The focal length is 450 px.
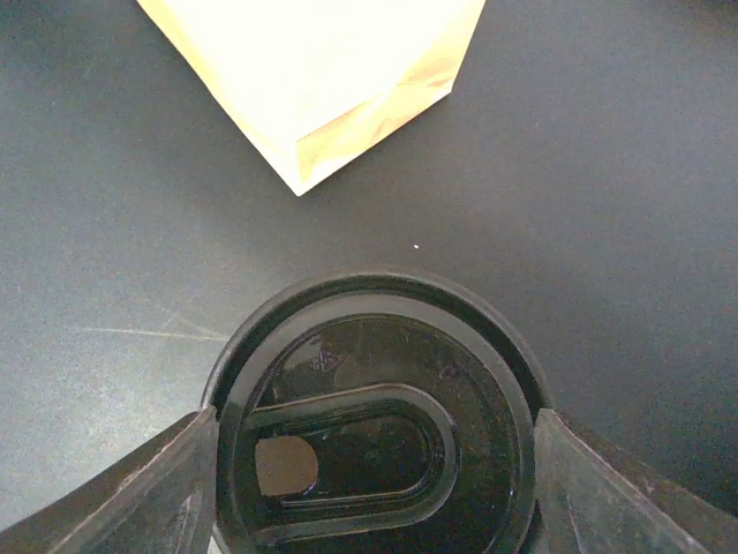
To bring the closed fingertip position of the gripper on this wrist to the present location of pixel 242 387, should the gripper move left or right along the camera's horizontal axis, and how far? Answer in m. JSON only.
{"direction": "left", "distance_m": 0.030}

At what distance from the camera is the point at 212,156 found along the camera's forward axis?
254mm

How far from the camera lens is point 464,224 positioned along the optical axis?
0.245 m

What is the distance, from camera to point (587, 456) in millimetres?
71

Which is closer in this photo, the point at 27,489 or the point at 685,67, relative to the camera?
the point at 27,489

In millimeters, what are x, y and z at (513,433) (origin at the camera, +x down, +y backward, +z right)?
(33, -96, 32)

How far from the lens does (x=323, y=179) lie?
24.3 centimetres

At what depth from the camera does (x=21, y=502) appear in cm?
21.3

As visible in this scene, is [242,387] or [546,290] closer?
[242,387]

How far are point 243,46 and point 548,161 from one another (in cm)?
17.5

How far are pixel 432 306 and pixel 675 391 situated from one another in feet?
0.631

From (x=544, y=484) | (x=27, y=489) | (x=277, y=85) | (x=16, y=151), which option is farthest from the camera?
(x=16, y=151)

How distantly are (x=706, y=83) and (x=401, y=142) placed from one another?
18.6 cm

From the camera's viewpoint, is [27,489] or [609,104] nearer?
[27,489]

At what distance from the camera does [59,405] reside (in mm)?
224

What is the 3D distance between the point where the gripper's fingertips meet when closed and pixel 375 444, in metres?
0.010

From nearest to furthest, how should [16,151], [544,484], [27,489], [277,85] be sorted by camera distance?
[544,484] → [277,85] → [27,489] → [16,151]

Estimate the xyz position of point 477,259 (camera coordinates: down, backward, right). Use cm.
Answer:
(-1.0, -24.0, 6.0)

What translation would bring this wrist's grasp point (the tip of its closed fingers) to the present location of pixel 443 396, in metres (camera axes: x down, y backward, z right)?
(-0.007, -0.007, 0.015)

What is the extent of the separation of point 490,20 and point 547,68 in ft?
0.153

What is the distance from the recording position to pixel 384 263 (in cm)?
23.9

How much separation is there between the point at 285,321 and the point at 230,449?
0.031m

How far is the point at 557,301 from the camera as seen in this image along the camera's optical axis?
9.26 inches

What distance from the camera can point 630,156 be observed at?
0.834ft

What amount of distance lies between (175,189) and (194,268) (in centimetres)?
4.7

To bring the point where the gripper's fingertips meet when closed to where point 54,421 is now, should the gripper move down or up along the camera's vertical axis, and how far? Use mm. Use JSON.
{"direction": "down", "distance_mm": 38}

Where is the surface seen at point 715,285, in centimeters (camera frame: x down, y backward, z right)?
(0.4, -23.7, 18.6)
